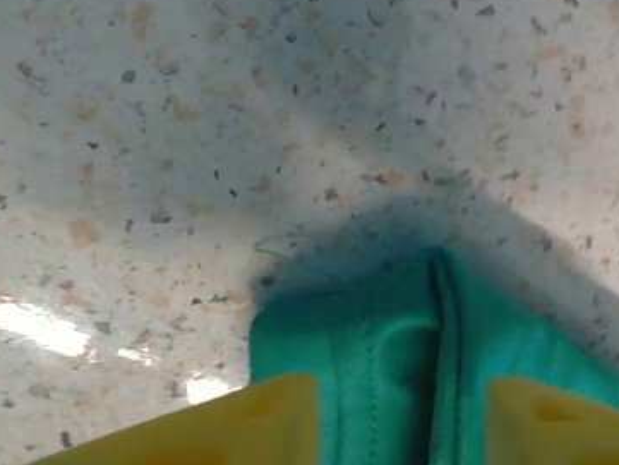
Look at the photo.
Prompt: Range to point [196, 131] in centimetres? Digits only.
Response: 11.1

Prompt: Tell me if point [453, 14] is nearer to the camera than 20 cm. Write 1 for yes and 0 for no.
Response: 1

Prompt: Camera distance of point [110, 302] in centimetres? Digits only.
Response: 12.0

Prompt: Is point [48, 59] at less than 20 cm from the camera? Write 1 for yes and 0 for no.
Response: 1

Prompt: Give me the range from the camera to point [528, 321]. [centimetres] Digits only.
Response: 11.2

